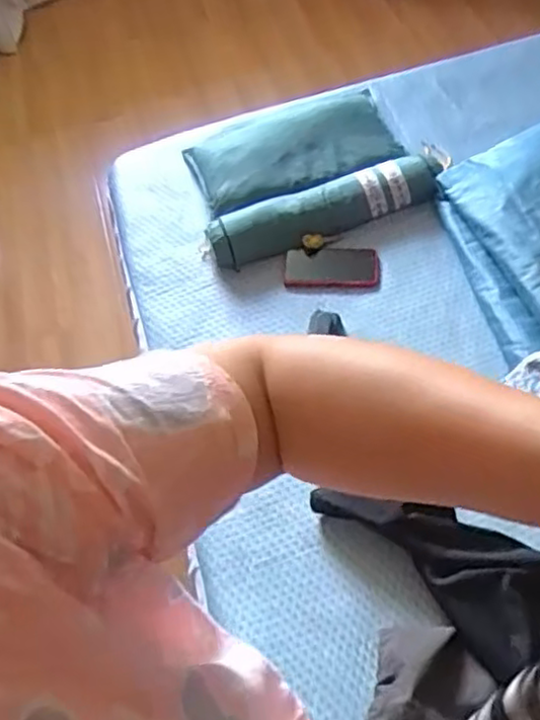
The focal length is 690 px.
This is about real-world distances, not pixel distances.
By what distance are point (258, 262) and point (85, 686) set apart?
3.310ft

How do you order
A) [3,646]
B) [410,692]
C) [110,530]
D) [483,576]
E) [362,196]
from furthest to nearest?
[362,196] → [483,576] → [410,692] → [110,530] → [3,646]

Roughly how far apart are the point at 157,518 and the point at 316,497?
27.22 inches

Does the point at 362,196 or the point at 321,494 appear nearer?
the point at 321,494

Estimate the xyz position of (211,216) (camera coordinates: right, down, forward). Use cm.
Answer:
(-10.4, -26.7, 126.3)

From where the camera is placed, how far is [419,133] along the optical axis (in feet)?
4.310

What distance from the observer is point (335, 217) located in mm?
1231

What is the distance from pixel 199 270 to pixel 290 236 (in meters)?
0.175

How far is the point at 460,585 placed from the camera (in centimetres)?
87.9

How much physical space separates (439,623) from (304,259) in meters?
0.636

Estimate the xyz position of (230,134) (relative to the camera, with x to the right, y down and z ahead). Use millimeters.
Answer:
(-74, -447, 1334)

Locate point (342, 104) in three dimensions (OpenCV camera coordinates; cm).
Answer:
(15.0, -52.0, 134.7)

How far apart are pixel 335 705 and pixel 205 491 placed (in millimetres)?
662

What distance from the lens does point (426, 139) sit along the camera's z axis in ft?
4.293

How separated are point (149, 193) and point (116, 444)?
3.769ft

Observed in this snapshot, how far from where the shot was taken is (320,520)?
97.6 cm

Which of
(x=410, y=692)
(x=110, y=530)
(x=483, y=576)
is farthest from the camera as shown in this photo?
(x=483, y=576)

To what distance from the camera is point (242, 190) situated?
1.290 m

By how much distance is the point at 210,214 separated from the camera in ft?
4.175

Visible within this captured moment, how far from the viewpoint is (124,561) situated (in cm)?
32.0

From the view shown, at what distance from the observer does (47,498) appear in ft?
0.891

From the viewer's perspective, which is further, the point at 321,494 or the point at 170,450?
the point at 321,494

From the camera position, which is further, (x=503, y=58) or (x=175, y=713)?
(x=503, y=58)
